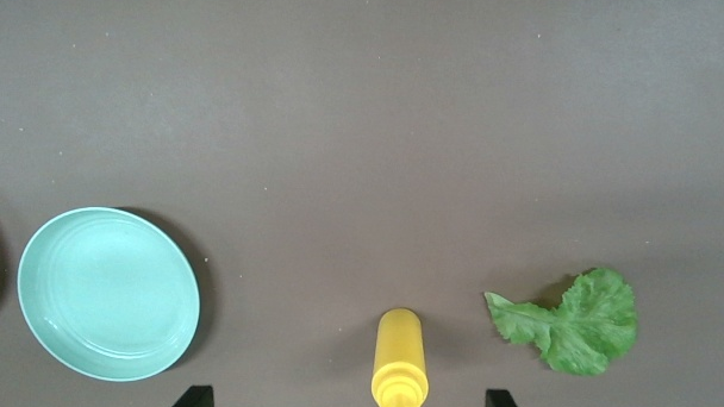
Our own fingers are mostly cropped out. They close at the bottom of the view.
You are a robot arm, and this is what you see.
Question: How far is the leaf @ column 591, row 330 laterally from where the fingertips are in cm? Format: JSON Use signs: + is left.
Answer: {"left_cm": -23.9}

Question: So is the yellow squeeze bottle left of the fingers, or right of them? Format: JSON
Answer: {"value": "right"}

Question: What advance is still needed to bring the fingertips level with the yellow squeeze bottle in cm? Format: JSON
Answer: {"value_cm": 19.4}

